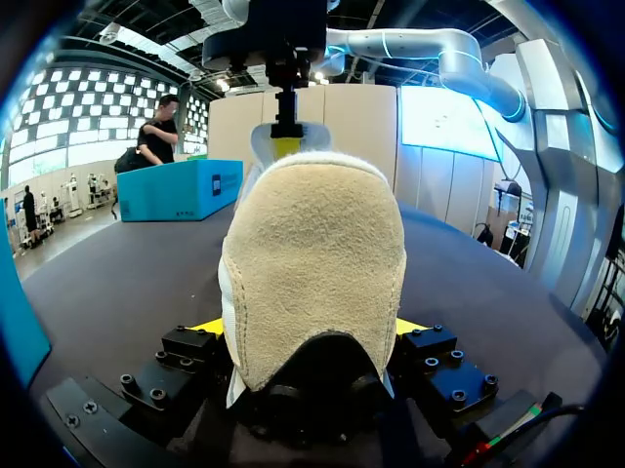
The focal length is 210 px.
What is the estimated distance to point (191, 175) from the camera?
1.258 ft

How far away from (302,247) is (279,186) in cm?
2.0

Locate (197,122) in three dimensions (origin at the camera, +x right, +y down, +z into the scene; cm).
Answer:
(-360.5, -372.8, 510.1)

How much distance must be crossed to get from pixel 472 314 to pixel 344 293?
0.185 meters

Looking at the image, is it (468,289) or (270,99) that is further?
(270,99)

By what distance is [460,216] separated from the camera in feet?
7.054

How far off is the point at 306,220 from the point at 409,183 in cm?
236.3

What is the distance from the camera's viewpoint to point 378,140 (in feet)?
6.408

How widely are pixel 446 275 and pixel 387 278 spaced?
0.742ft

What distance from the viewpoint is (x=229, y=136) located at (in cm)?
230.4

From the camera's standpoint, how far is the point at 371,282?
67 millimetres

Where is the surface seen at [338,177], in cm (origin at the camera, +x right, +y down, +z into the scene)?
(0.9, -1.9, 6.3)

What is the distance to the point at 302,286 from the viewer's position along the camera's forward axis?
0.209 ft

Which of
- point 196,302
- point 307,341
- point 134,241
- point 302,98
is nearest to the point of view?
point 307,341

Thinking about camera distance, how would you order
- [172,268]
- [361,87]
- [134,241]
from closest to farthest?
[172,268]
[134,241]
[361,87]

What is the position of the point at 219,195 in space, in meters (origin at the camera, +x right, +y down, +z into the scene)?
(-0.250, -0.119, 0.519)

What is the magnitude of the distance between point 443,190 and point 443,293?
2487 millimetres

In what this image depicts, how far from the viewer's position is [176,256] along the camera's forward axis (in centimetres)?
25.0

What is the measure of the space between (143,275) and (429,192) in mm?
2591

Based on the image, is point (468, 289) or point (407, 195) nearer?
point (468, 289)

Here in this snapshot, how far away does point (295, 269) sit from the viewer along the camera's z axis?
6.4 centimetres

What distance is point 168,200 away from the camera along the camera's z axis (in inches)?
15.63

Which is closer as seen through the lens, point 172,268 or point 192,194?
point 172,268
